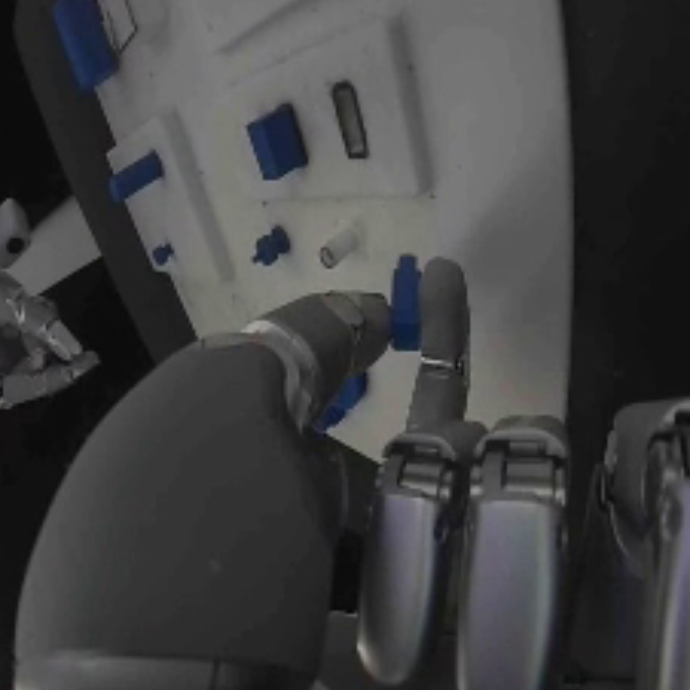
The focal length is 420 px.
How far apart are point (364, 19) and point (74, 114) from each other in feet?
1.588

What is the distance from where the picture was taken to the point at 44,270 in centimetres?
144.2

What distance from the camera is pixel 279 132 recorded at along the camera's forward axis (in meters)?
0.167

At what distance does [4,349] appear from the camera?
12.52 inches

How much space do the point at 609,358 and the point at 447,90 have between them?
0.314 ft

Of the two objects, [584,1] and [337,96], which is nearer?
[584,1]

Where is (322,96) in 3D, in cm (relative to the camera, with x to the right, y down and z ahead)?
(-0.9, -7.8, 15.4)

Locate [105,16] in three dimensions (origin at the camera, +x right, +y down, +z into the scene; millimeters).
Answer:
(-168, -189, 236)

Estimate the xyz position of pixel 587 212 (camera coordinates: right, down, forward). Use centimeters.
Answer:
(7.7, -3.5, 11.9)

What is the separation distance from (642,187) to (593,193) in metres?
0.016

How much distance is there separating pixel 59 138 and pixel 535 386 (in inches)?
27.37

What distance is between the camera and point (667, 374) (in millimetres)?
121

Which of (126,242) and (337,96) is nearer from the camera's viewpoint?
(337,96)

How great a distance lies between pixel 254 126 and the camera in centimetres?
16.3

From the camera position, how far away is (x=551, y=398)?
0.514 feet

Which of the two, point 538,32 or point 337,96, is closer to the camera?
point 538,32

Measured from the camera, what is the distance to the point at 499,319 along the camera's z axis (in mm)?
159

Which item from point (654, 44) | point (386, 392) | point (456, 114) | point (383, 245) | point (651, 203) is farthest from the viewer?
point (386, 392)

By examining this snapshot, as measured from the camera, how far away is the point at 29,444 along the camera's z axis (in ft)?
4.228

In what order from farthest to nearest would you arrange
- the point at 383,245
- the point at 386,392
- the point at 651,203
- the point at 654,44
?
the point at 386,392 > the point at 383,245 > the point at 651,203 > the point at 654,44

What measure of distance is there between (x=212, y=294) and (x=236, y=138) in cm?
18.5

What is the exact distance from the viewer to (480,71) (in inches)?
4.54

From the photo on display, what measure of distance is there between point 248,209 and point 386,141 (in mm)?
133
